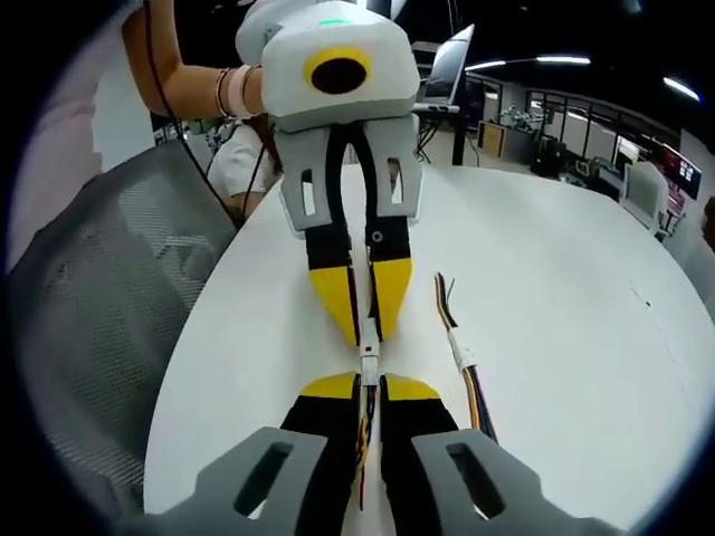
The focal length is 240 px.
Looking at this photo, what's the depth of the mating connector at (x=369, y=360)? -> Depth: 5.2 inches.
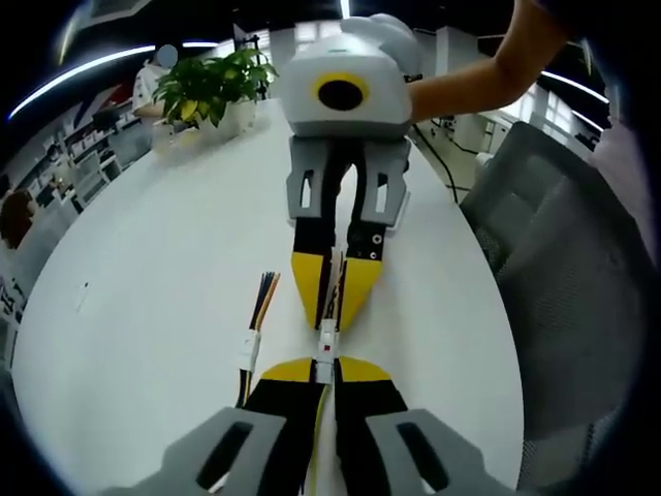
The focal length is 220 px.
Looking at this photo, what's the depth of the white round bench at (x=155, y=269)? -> Depth: 8.4 inches.
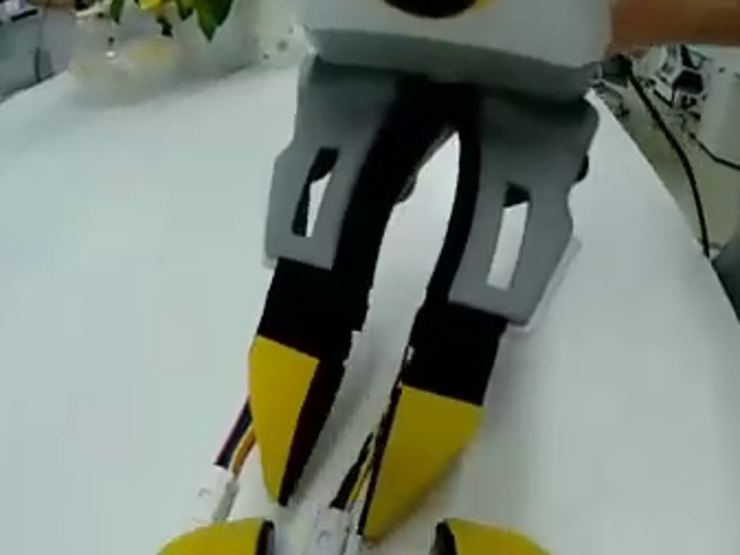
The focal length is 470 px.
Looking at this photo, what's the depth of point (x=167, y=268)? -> Depth: 9.4 inches.
